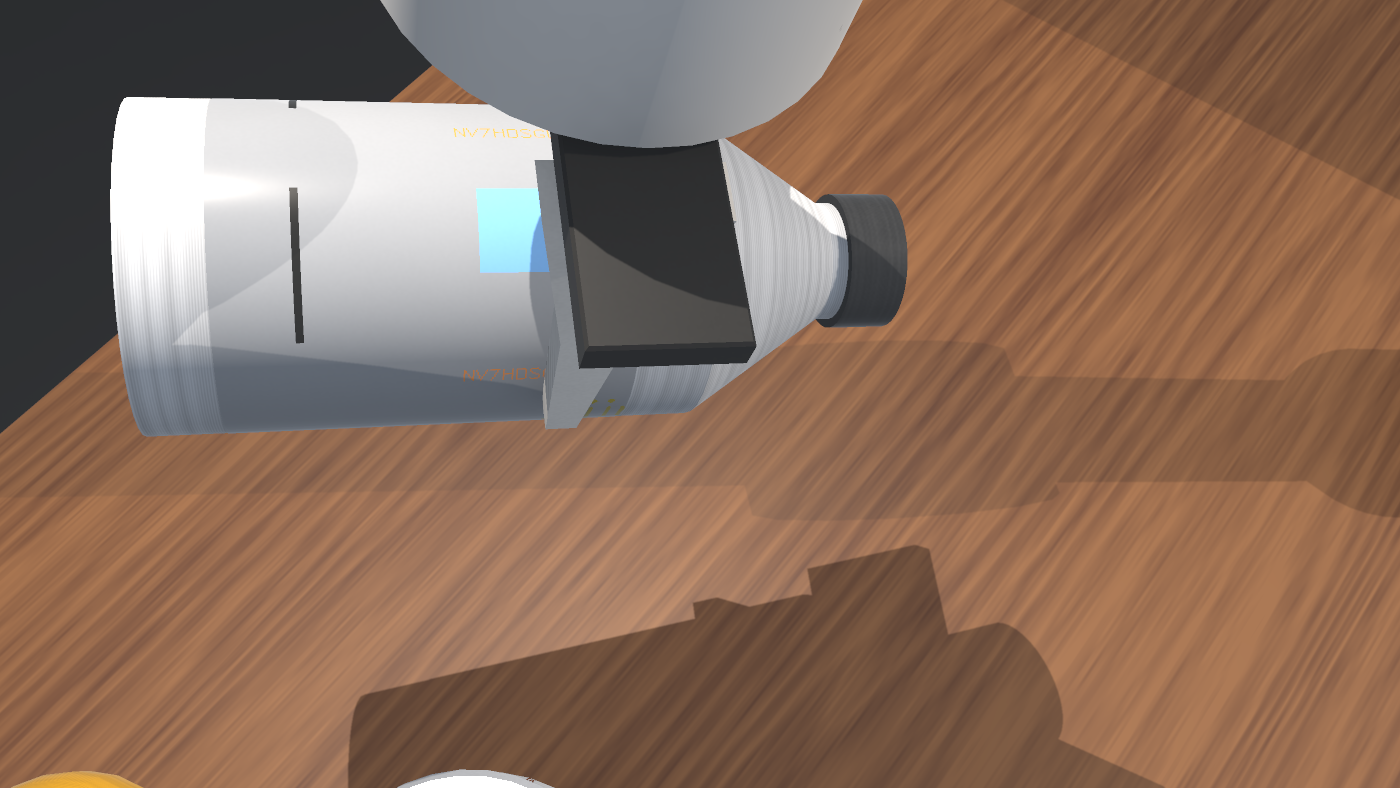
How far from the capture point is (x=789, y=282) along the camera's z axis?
0.27 metres

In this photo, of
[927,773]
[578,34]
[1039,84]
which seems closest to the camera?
[578,34]

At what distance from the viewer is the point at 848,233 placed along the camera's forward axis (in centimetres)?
27.7

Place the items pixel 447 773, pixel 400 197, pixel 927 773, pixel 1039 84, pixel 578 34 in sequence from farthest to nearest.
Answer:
pixel 1039 84 → pixel 927 773 → pixel 447 773 → pixel 400 197 → pixel 578 34

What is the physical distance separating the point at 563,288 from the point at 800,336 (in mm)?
325

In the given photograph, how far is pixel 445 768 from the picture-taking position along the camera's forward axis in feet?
1.43

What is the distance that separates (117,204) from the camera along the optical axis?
0.22 meters

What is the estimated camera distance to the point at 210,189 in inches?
8.86

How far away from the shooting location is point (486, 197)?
23.8cm

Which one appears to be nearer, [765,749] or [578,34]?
[578,34]

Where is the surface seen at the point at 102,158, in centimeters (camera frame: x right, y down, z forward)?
(-64.9, -25.6, 139.4)

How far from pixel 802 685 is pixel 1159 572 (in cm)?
13.6

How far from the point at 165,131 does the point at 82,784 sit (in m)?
0.24

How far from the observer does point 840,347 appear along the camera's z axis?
51.2 cm

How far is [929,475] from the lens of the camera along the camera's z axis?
483 mm

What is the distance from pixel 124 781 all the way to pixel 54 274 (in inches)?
42.24

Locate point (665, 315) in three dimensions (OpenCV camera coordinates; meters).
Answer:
(-0.005, -0.010, 0.168)

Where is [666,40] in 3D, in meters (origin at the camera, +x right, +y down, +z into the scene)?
(-0.004, -0.043, 0.156)

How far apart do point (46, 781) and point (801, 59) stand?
0.34 metres

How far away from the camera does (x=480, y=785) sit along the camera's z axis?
317 millimetres

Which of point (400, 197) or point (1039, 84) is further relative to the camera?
point (1039, 84)

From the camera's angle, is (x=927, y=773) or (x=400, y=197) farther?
(x=927, y=773)

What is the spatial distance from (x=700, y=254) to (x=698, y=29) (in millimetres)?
31
